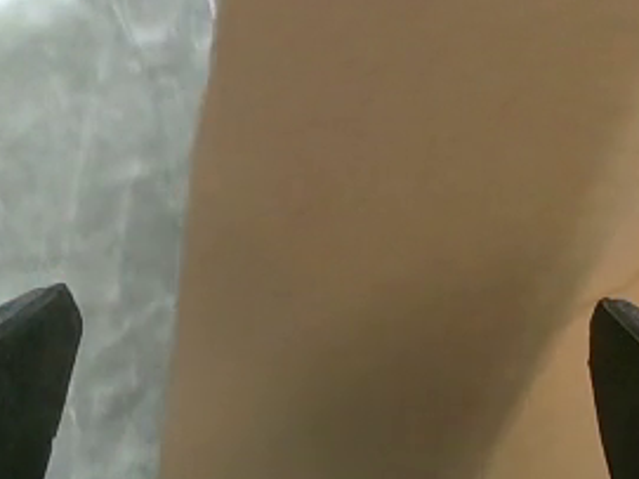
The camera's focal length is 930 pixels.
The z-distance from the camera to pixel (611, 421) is 135 mm.
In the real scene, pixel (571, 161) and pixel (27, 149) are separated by 204 mm, point to point.
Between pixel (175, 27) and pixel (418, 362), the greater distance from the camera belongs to pixel (175, 27).
